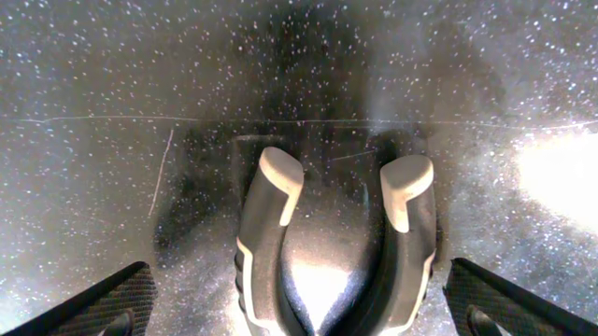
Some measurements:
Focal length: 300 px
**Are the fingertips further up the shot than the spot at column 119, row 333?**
Yes.

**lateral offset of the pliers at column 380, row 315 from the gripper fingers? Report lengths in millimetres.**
27 mm right or so.

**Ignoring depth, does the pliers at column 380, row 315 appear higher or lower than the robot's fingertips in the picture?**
The pliers at column 380, row 315 is lower in the picture.

